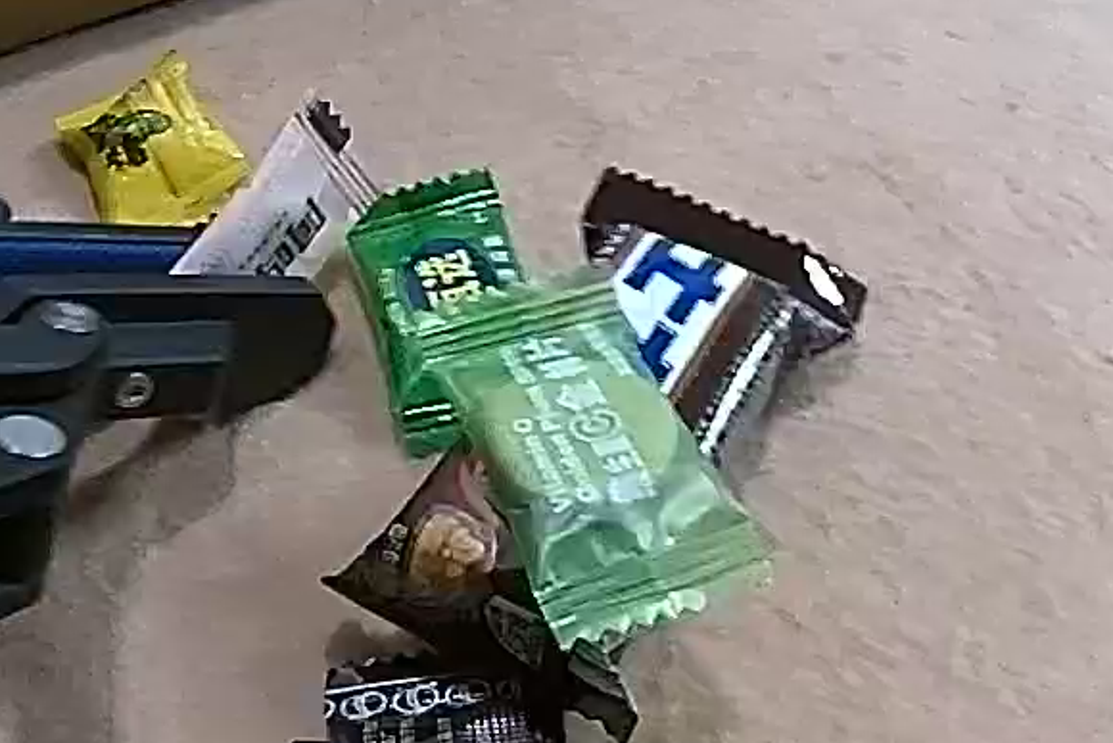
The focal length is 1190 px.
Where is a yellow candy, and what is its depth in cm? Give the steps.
Pixel: (148, 150)
Endpoints: (92, 192), (213, 121)
Size in the image = √((213 - 92)² + (192 - 121)²) = 140 px
Physical size ≈ 2.5 cm
Distance = focal length · physical size / size in the image = 1190 · 2.5 / 140 = 21.2 cm
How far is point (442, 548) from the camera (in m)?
0.127
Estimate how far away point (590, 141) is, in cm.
19.5
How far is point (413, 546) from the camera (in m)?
0.128
